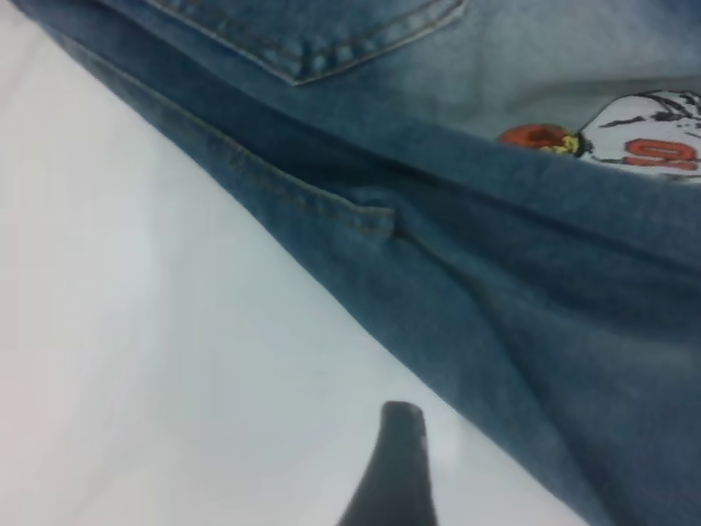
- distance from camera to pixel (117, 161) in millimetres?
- Looks like 293 millimeters.
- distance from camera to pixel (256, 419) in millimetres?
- Looks like 257 millimeters.
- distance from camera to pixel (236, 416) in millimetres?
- Looks like 260 millimeters.
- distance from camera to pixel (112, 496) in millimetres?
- Looks like 278 millimeters.
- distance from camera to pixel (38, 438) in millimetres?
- Looks like 290 millimeters.
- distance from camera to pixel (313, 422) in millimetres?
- Looks like 251 millimeters.
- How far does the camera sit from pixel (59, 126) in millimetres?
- Pixel (59, 126) sits about 308 millimeters away.
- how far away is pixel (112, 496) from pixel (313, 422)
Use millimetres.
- 96 millimeters or so.
